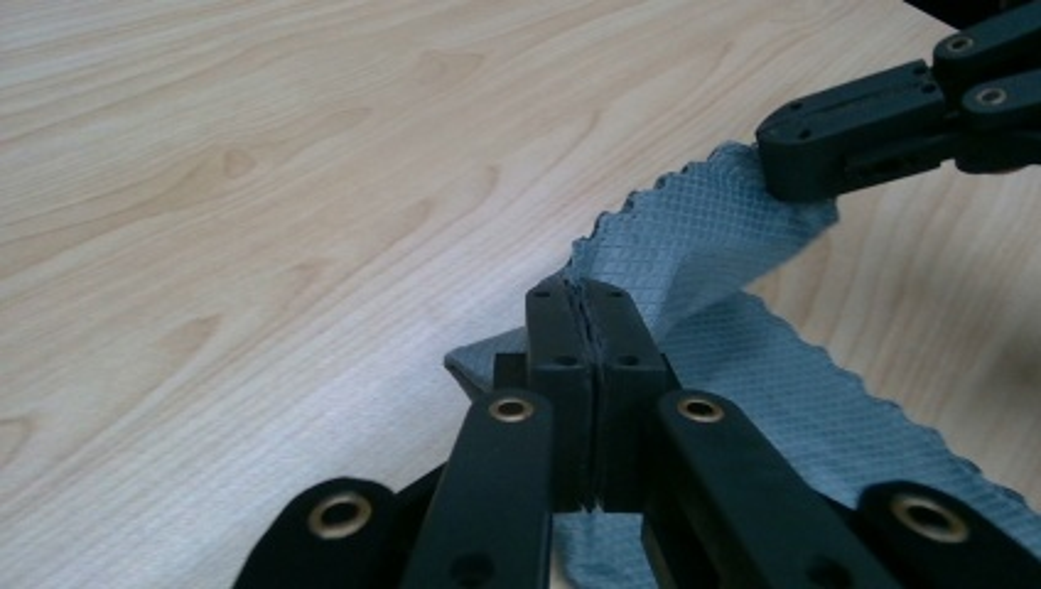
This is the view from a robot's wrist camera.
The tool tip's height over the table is 2.3 inches.
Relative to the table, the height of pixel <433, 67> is 0.0 inches.
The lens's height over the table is 6.1 inches.
